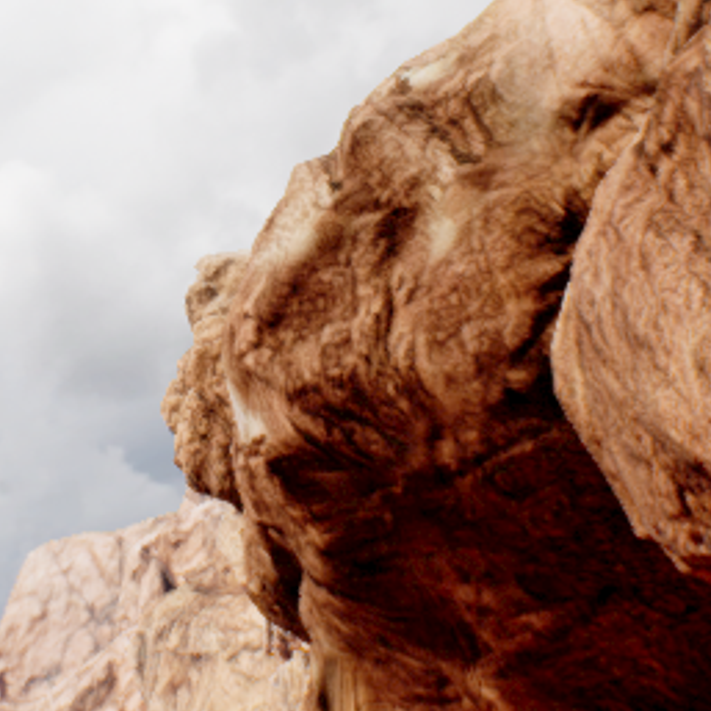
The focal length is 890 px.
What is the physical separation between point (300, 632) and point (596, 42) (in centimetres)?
2000

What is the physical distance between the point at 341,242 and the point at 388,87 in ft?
11.4

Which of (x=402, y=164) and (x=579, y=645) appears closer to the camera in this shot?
(x=402, y=164)

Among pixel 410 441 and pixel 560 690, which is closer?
pixel 410 441

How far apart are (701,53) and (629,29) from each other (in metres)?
5.20

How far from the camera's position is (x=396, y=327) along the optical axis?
18869 mm

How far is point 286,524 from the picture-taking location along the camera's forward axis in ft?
71.8

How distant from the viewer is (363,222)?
761 inches

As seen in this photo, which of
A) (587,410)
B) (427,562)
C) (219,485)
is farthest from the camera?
(219,485)

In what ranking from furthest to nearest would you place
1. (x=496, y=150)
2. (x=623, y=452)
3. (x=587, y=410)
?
1. (x=496, y=150)
2. (x=587, y=410)
3. (x=623, y=452)

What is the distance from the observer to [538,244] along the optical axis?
17.4m

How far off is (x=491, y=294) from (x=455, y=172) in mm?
2429

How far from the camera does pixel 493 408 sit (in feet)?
60.4

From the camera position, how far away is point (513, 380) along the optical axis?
18.1 m

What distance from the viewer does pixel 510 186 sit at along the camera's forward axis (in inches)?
690

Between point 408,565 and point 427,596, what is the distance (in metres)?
0.83

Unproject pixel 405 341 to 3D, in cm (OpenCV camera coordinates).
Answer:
(85, -42, 1879)

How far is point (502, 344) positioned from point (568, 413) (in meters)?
2.01

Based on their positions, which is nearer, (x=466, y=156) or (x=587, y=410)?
(x=587, y=410)

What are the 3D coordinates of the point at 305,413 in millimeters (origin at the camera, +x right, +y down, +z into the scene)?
(-1219, 1123, 19839)

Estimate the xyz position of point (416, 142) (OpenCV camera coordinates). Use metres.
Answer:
(1.16, -4.43, 18.28)

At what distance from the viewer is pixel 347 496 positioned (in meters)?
20.6

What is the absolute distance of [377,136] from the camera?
18649 mm
